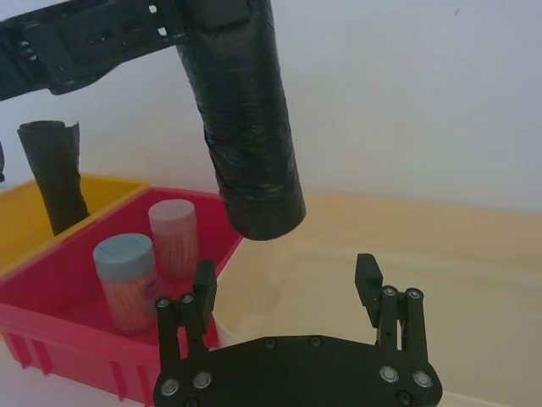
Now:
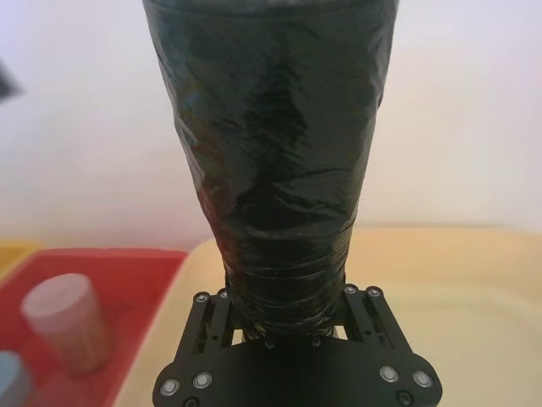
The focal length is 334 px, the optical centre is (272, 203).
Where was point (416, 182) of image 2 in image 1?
[471, 163]
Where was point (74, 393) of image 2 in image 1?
[171, 289]
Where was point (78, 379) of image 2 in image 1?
[173, 282]
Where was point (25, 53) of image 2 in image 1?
hidden
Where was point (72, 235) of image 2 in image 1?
[172, 182]
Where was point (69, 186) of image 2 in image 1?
[180, 139]
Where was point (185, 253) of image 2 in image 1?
hidden
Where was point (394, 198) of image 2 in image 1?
[449, 176]
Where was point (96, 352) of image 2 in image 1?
[190, 263]
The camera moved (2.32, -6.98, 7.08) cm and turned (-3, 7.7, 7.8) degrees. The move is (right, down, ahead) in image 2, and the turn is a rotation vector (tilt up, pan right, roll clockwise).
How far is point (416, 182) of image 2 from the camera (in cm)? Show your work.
In image 1: (471, 163)
Lens distortion: small
Without the rotation = (471, 163) rotated by (3, -7.7, -7.8) degrees = (408, 126)
Disparity in y = 126 − 182 = -56 px
Pixels from centre = 126 − 203 = -77 px
Depth = (focal length × move down − pixels from centre × move ahead) ÷ disparity = (334 × (-6.98) − (-77) × 7.08) ÷ (-56) = (-2331.32 − (-545.16)) ÷ (-56) = -1786.16 ÷ (-56) = 31.9 cm
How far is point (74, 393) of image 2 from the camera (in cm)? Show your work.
In image 1: (171, 289)
Lens distortion: small
Without the rotation = (171, 289) rotated by (3, -7.7, -7.8) degrees = (134, 291)
Disparity in y = 291 − 393 = -102 px
Pixels from centre = 291 − 203 = 88 px
Depth = (focal length × move down − pixels from centre × move ahead) ÷ disparity = (334 × (-6.98) − 88 × 7.08) ÷ (-102) = (-2331.32 − 623.04) ÷ (-102) = -2954.36 ÷ (-102) = 29.0 cm
